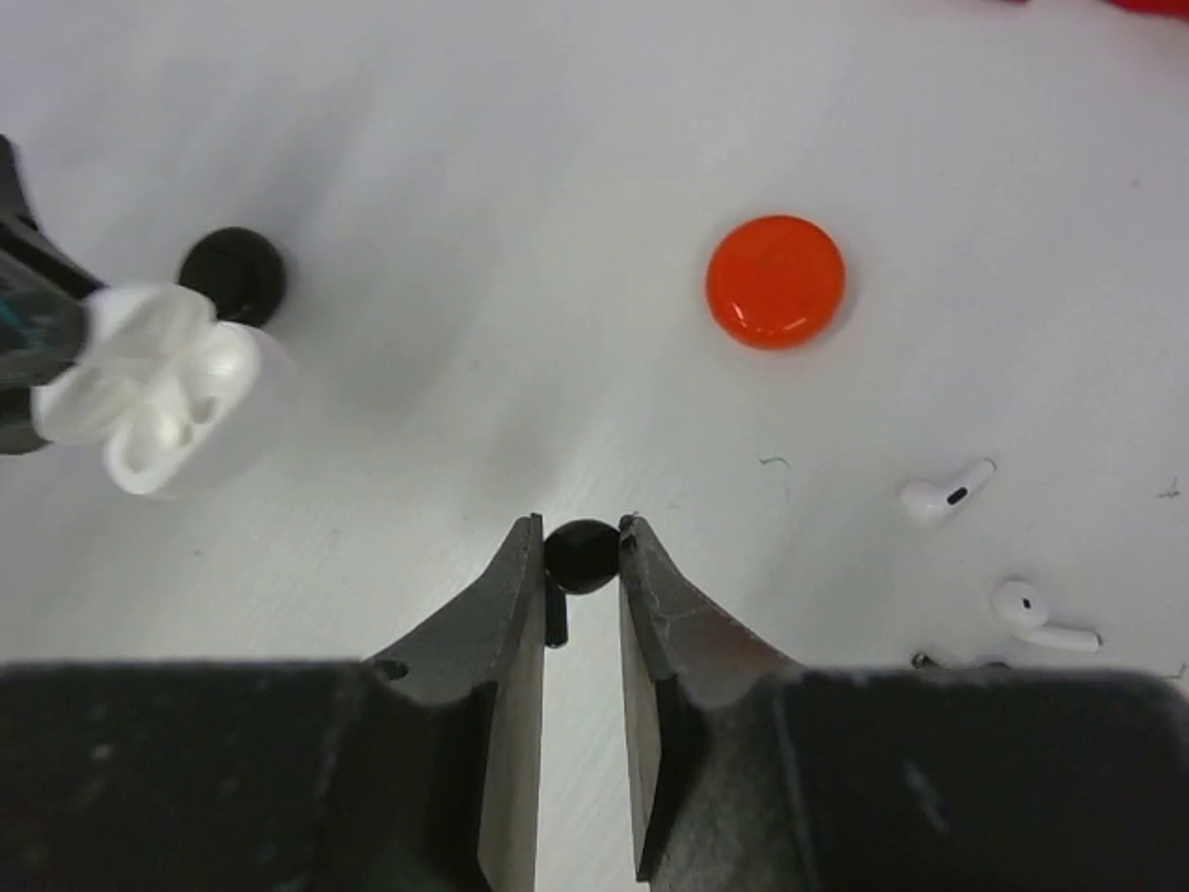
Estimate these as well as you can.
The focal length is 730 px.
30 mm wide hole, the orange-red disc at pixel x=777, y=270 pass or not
no
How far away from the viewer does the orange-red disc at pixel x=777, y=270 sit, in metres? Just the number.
0.253
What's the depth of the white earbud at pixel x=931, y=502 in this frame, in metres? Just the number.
0.236
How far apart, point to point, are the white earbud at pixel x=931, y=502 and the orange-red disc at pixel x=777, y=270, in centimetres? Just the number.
9.4
